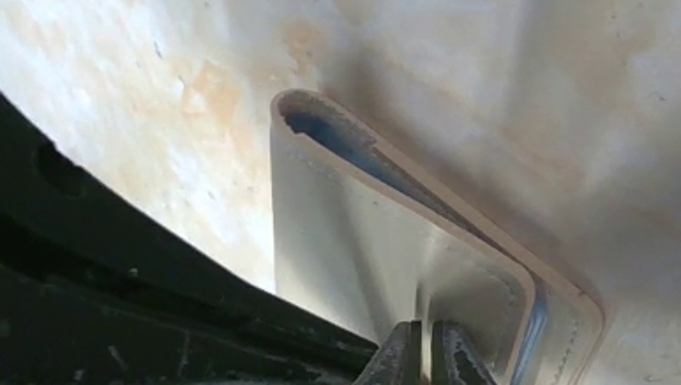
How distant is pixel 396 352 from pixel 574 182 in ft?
0.132

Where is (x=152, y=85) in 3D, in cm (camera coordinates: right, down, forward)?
(-5.5, -3.2, 24.1)

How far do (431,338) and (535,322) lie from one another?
0.063 feet

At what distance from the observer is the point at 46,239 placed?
0.371 feet

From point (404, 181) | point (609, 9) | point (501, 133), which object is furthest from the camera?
point (404, 181)

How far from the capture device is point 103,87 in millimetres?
275

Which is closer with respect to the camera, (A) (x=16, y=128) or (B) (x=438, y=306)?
(A) (x=16, y=128)

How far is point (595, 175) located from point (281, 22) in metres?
0.081

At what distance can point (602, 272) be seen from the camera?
126 millimetres

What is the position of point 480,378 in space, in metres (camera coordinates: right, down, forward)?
(0.020, 0.027, 0.108)

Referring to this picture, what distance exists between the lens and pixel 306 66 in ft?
0.554

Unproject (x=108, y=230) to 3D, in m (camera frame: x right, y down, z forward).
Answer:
(-0.035, 0.006, 0.123)

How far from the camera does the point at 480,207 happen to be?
0.144 metres

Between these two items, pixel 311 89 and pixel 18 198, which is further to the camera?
pixel 311 89

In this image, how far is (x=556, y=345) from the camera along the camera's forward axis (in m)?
0.136

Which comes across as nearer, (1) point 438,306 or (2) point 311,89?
(1) point 438,306

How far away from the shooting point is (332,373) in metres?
0.148

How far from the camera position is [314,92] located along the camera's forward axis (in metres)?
0.171

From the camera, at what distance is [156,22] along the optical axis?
0.218 m

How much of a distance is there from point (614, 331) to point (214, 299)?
70mm

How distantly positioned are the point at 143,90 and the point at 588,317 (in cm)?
16.5

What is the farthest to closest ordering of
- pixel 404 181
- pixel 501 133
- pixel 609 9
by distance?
pixel 404 181 > pixel 501 133 > pixel 609 9
